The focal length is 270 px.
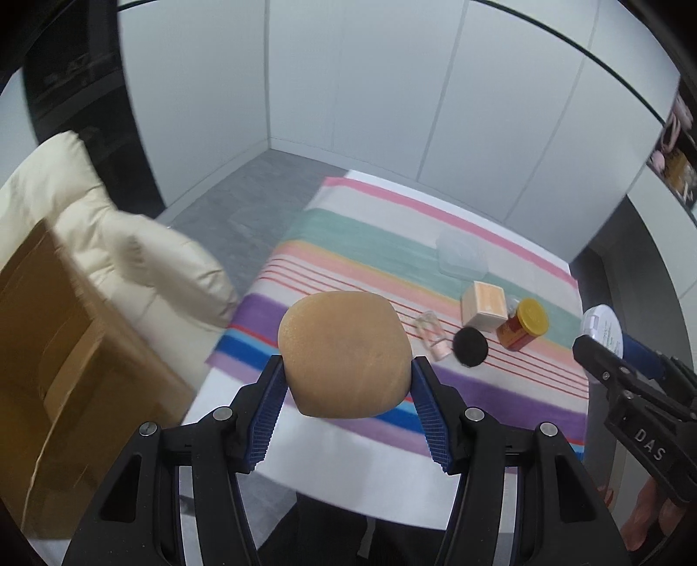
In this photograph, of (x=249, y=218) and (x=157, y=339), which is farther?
(x=249, y=218)

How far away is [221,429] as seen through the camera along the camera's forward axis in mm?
66

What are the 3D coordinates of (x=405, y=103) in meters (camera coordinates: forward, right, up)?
(0.900, 0.246, 0.803)

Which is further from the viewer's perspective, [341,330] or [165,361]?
[165,361]

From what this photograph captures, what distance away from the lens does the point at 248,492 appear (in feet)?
1.76

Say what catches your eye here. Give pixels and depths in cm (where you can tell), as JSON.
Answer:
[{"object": "black puff", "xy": [471, 347], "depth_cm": 31.9}, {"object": "yellow lid", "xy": [523, 325], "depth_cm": 28.9}, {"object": "cardboard box", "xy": [52, 370]}, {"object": "tan makeup sponge", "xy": [344, 353], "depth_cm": 11.4}, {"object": "cream padded jacket", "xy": [109, 244]}, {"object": "clear plastic container", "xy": [461, 257]}]

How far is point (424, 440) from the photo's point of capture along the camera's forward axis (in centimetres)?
26.0

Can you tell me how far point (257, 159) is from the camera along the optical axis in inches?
52.27

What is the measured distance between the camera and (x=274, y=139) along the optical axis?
134.1 centimetres

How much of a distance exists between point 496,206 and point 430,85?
24.47 inches

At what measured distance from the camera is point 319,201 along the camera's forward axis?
0.46 metres

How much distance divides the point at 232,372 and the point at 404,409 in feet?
0.66

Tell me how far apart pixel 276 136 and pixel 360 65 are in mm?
685

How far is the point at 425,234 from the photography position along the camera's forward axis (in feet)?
1.43

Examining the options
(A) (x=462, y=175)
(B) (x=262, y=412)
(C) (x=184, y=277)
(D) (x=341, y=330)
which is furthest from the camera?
(A) (x=462, y=175)

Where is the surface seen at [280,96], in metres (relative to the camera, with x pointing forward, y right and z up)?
(1.096, -0.352, 1.045)

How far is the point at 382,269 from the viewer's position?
1.258 feet

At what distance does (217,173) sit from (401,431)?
4.518ft
